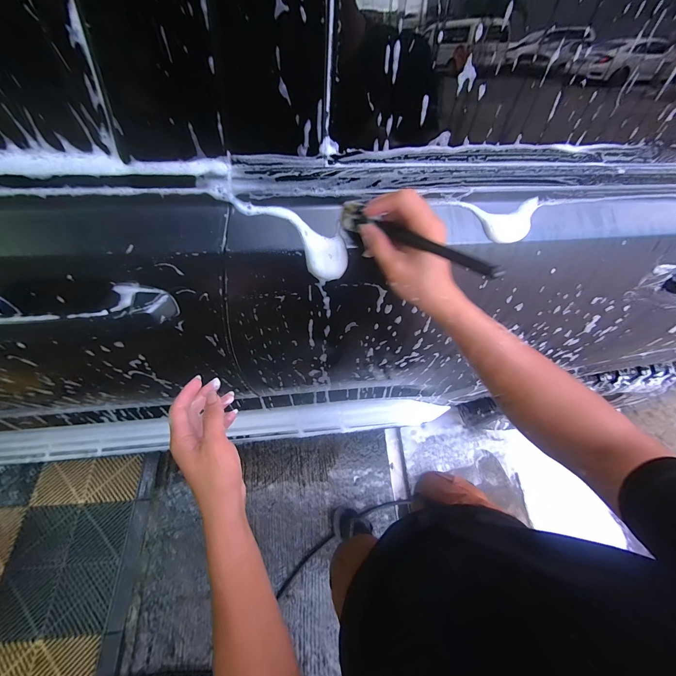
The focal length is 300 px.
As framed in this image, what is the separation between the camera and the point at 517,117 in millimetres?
354

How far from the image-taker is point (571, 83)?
0.33 metres

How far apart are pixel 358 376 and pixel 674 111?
634 millimetres

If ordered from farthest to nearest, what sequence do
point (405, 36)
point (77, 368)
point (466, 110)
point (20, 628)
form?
point (20, 628)
point (77, 368)
point (466, 110)
point (405, 36)

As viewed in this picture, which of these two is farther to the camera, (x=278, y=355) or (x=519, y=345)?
(x=278, y=355)

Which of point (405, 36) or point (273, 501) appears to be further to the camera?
point (273, 501)

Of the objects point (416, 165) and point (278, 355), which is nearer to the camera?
point (416, 165)

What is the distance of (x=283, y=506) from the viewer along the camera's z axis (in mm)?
1297

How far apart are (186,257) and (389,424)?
40.00 inches

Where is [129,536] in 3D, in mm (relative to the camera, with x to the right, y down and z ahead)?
(-815, 773, 1173)

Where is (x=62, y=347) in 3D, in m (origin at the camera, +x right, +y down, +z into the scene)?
(-0.416, 0.015, 0.454)

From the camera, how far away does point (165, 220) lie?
35.6 centimetres

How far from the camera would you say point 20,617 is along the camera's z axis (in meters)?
1.06

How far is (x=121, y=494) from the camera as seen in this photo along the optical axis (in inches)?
48.64

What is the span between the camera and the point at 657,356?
0.72 m

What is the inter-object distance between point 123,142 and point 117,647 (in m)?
1.56

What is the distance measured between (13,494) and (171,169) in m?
1.63

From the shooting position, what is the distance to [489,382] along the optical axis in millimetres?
357

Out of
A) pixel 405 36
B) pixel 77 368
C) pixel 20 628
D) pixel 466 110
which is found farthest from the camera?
pixel 20 628

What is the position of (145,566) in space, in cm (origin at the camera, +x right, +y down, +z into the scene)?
(-73.0, 86.4, 113.9)

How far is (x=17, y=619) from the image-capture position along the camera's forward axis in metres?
1.06

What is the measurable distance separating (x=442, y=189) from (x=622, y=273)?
0.36 meters

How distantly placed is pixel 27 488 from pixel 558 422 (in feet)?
6.06
